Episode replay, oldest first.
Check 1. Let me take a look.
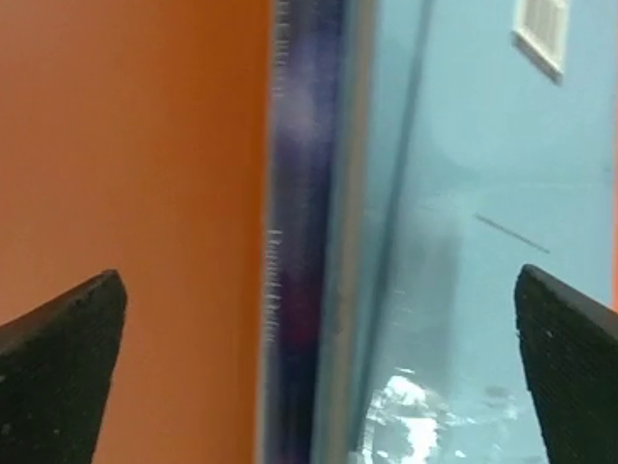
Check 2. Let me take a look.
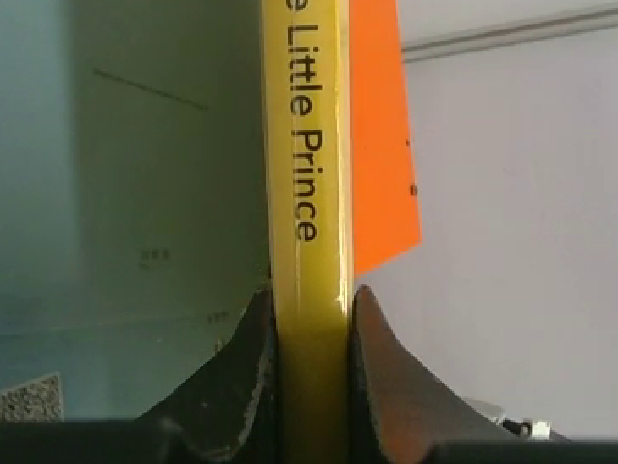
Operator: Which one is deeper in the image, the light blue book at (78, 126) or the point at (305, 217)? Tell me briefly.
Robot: The light blue book at (78, 126).
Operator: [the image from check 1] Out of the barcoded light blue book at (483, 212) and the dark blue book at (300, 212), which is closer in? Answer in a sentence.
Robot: The nearer one is the dark blue book.
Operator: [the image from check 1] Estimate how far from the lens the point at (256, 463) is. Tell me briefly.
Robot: Around 165 mm.
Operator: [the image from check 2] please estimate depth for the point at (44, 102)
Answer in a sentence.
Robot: It's 156 mm away.
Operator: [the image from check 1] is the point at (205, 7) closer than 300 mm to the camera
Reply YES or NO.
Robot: YES
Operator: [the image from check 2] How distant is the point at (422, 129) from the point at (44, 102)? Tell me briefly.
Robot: 955 mm or so.
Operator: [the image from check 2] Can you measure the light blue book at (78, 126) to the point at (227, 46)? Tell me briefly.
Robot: Approximately 71 mm.
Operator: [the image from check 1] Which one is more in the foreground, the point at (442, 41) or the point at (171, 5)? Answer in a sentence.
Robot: The point at (442, 41) is the nearer one.
